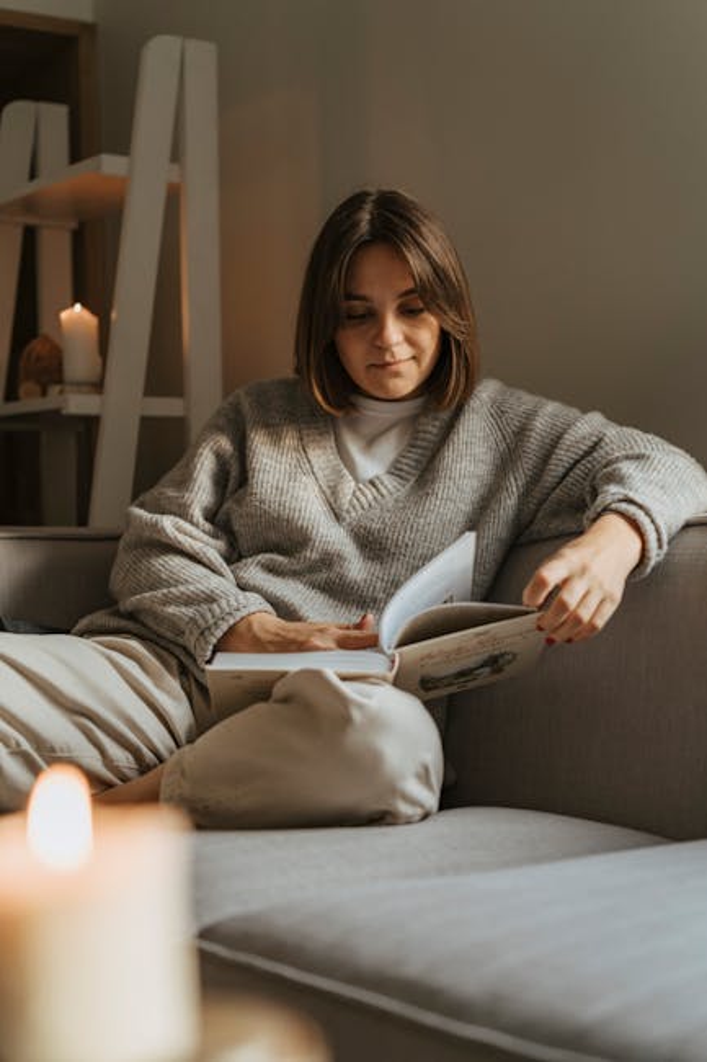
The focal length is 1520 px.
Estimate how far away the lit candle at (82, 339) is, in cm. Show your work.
Edges: (78, 303), (84, 387)
Physical size: about 15.0 cm
Size in pixels = sqrt((84 - 78)^2 + (387 - 303)^2) = 84 px
Distance = focal length * physical size / size in pixels = 1520 * 15.0 / 84 = 271.4 cm
